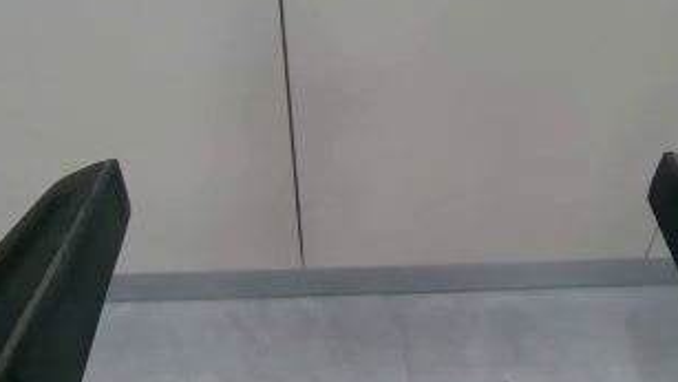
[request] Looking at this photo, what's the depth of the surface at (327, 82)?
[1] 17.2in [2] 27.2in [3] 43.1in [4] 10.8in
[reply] 2
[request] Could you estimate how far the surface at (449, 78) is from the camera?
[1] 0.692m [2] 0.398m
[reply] 1
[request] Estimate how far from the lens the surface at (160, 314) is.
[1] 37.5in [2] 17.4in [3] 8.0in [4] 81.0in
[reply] 1
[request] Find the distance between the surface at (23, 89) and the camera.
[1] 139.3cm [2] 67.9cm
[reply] 2
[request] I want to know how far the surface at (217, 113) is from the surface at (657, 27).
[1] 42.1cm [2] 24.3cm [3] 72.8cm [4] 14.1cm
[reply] 1
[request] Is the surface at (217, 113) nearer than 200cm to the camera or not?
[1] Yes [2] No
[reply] 1
